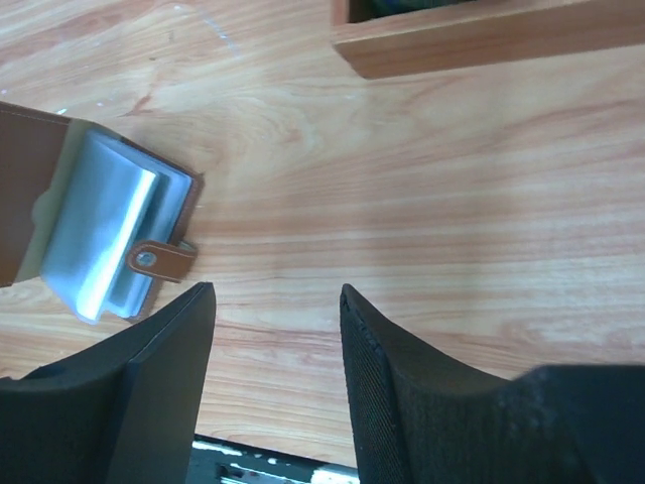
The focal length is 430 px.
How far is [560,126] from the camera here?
18.3 cm

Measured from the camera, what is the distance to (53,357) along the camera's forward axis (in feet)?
0.998

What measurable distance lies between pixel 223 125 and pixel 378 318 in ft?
0.560

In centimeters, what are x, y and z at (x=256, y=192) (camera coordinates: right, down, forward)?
(-3.7, -2.7, 23.6)

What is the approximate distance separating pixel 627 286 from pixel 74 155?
0.888ft

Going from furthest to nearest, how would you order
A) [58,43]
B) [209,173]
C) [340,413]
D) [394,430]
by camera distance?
[58,43] > [209,173] > [340,413] > [394,430]

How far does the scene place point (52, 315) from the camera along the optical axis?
11.90 inches

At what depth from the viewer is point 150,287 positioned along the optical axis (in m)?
0.257

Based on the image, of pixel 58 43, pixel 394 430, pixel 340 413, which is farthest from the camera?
pixel 58 43

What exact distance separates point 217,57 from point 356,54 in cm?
10.2

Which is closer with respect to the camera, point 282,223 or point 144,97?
point 282,223

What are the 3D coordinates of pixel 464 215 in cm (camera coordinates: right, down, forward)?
(6.3, -1.2, 19.8)

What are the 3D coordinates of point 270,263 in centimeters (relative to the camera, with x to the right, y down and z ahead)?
(-2.9, 1.2, 23.5)

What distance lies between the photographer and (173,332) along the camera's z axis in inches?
3.84

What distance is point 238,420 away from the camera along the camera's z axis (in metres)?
0.247

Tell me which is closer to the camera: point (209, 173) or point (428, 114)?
point (428, 114)

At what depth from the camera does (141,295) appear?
25.4cm

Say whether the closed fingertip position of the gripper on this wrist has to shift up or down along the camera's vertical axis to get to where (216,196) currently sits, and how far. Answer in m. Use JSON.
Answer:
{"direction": "up", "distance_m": 0.045}

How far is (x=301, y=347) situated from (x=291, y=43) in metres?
0.160

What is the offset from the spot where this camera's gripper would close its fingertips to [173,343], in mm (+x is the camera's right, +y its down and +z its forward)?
(-16, 4, -52)

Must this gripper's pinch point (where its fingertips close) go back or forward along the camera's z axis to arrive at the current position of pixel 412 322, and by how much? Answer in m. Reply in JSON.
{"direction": "forward", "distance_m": 0.060}

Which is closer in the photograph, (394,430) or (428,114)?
(394,430)

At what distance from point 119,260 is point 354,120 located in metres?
0.146

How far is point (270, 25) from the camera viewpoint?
9.00 inches

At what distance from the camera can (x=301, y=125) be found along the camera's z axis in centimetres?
22.5

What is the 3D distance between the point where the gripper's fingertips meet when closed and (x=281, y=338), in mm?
92

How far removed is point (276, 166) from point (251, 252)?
4.9 centimetres
